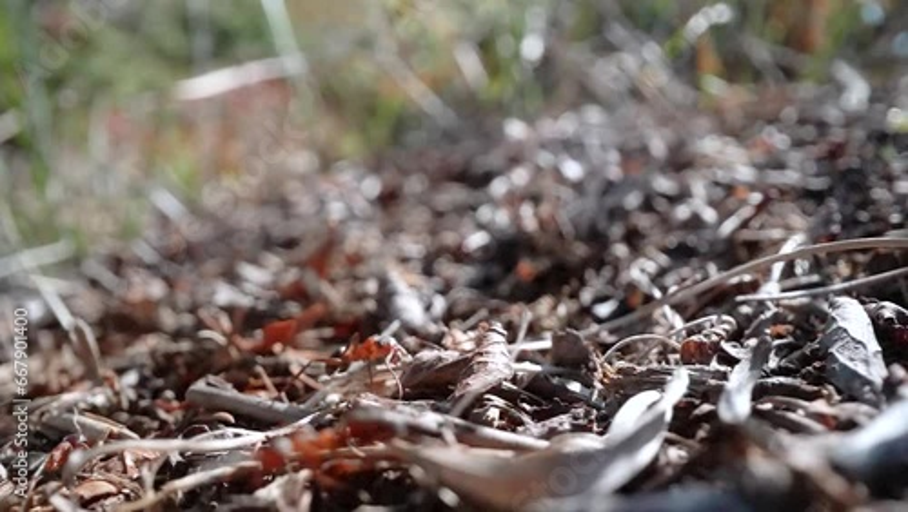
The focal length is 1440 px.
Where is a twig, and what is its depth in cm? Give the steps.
Pixel: (175, 445)
Endpoints: (68, 460), (307, 425)
Span in the image = sqrt((307 - 68)^2 + (460 - 425)^2) = 242 px
Physical span: about 5.0 cm
Distance from the camera = focal length * physical span / span in the image = 1440 * 5.0 / 242 = 29.8 cm
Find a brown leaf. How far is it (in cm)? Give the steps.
Pixel: (852, 351)
Endpoints: (838, 298), (867, 402)
Span in the image = sqrt((867 - 838)^2 + (402 - 298)^2) = 108 px
Physical span: about 2.3 cm
Distance from the camera = focal length * physical span / span in the image = 1440 * 2.3 / 108 = 30.7 cm
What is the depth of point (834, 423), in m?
0.278
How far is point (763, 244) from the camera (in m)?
0.437
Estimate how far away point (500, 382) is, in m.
0.326
